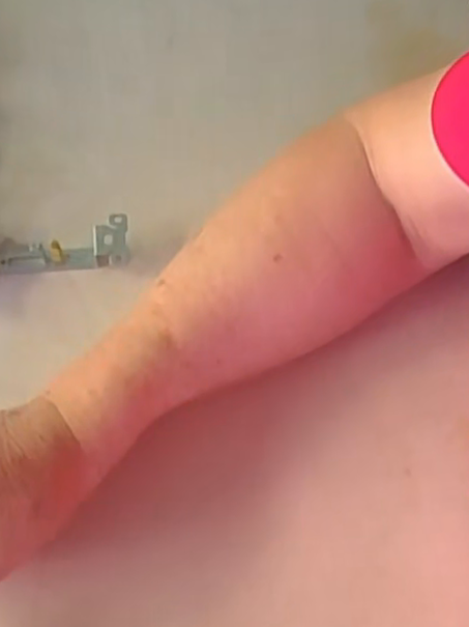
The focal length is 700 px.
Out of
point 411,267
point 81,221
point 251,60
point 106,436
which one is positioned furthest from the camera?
point 251,60

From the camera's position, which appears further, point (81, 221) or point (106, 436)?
point (81, 221)

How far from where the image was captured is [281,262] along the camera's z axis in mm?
352

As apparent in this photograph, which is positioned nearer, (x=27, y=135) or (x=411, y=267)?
(x=411, y=267)

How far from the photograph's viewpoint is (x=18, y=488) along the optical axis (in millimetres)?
293

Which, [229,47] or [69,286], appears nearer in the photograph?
[69,286]

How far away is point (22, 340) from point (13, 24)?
0.768 ft

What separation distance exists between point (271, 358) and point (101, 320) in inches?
4.12

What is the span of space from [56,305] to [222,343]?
0.381 ft

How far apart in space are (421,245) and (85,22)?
290 mm

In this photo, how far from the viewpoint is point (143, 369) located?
329 millimetres

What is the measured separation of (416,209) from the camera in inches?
14.22

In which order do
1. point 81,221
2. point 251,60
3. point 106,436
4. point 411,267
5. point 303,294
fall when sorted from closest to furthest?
point 106,436 < point 303,294 < point 411,267 < point 81,221 < point 251,60

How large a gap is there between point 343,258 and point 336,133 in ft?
0.218

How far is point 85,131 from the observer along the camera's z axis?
45.3 cm

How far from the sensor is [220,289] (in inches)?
13.63

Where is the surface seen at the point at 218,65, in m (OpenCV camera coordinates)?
(-0.011, -0.173, 0.492)

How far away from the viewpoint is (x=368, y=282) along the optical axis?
38.4 centimetres

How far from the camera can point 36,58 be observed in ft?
1.554

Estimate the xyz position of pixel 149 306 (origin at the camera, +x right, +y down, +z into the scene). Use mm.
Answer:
(-42, -4, 347)

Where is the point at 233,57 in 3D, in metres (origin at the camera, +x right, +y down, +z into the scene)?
(-0.001, -0.180, 0.495)

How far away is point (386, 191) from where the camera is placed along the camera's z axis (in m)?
0.368

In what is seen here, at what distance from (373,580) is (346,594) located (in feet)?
0.052
